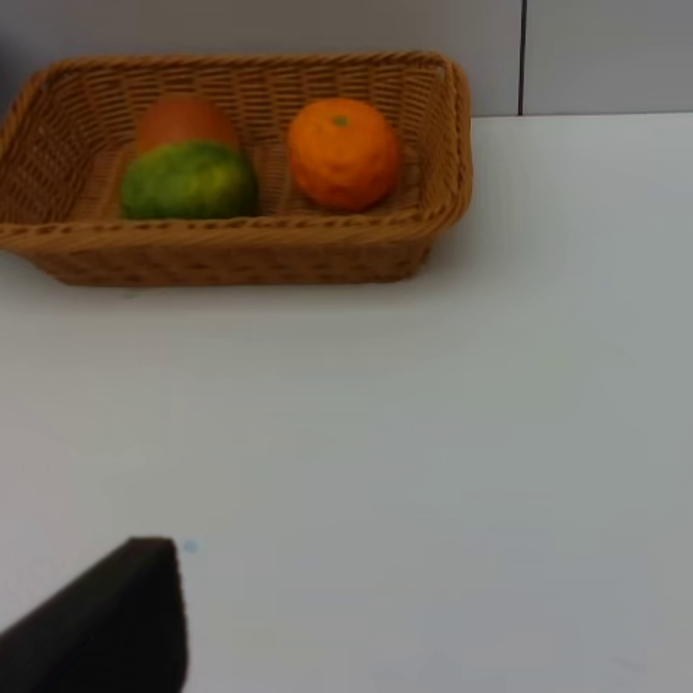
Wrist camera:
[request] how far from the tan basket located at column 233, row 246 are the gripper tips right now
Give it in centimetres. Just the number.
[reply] 39.3
